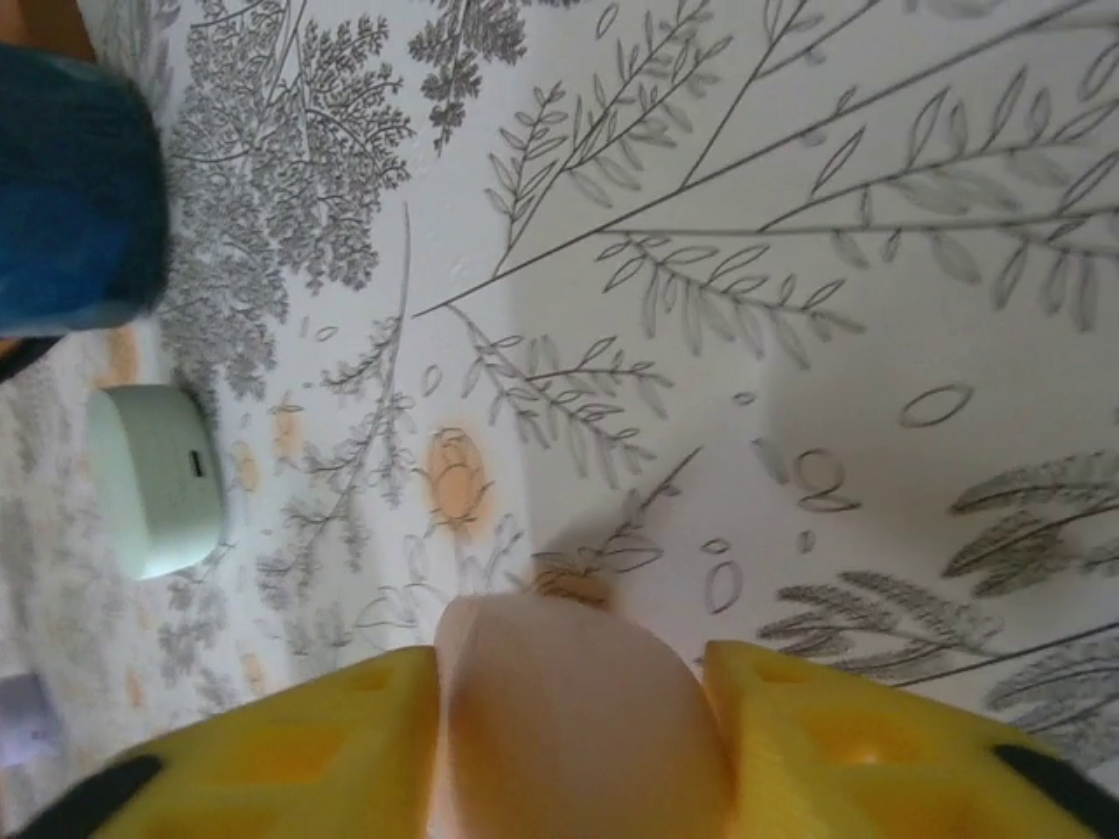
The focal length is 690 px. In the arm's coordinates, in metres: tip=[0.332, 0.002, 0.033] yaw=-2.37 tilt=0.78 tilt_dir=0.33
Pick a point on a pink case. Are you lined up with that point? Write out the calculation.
Pink case: pixel (569, 745)
Where the gripper would land if lowered vertically: (573, 679)
Offset right in the picture ≈ 0.012 m
Offset up in the picture ≈ 0.002 m
Picture right, in the arm's axes = (cos(yaw), sin(yaw)) = (cos(-2.37), sin(-2.37)) = (-0.717, -0.697)
Picture up, in the arm's axes = (-sin(yaw), cos(yaw)) = (0.697, -0.717)
Move = offset right * picture right + offset up * picture up = 0.012 * (-0.717, -0.697) + 0.002 * (0.697, -0.717) = (-0.007, -0.010) m
New position = tip + move = (0.332, 0.002) + (-0.007, -0.010) = (0.325, -0.008) m
Distance to move = sqrt((-0.007)^2 + (-0.010)^2) = 0.012 m
Lined up (within 0.02 m)? 0.012 < 0.02, so yes
